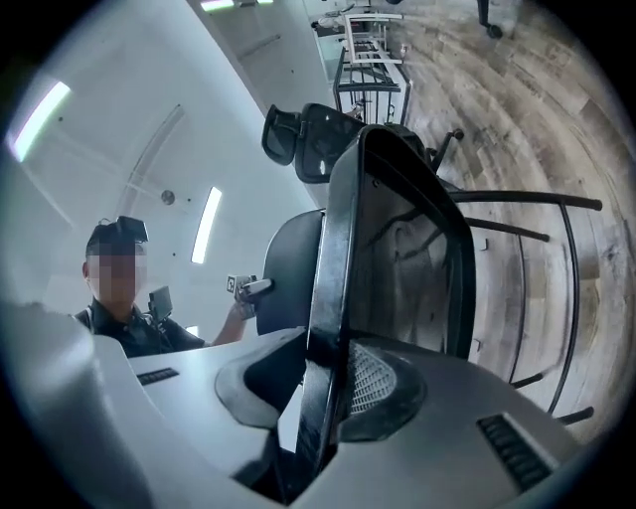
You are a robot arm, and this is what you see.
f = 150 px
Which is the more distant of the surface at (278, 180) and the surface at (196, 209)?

the surface at (278, 180)

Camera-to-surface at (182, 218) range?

2.10 m

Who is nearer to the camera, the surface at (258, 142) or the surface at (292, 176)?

the surface at (258, 142)

